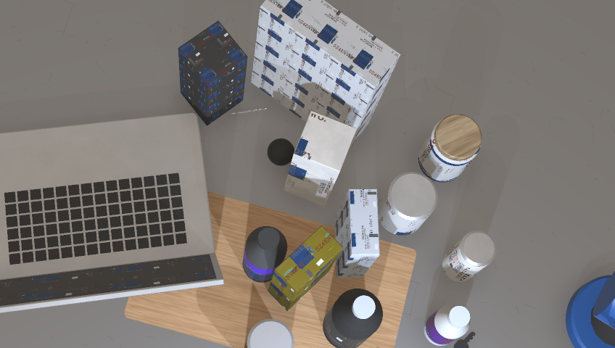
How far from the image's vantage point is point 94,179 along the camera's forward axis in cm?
169.3

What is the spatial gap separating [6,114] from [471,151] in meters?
0.714

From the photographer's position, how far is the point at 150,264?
64.35 inches

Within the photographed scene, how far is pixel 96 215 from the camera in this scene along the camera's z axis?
1.678 meters

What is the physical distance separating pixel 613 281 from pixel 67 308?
0.796 m

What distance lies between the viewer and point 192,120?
1732mm

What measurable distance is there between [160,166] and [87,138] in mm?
121

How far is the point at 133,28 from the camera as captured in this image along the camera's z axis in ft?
5.831

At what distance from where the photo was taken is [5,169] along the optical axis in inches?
66.31

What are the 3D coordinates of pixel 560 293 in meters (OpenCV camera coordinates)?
(0.392, 0.186, 1.724)

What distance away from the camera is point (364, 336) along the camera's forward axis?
153.6 centimetres

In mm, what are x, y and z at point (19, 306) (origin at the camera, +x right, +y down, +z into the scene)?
(-374, 172, 1439)

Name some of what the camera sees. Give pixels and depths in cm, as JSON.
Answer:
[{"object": "bottle", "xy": [264, 253], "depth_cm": 154.1}]

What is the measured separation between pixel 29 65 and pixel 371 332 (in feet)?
2.253

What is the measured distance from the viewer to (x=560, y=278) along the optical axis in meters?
1.731

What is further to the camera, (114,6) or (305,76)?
(114,6)

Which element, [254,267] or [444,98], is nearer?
[254,267]
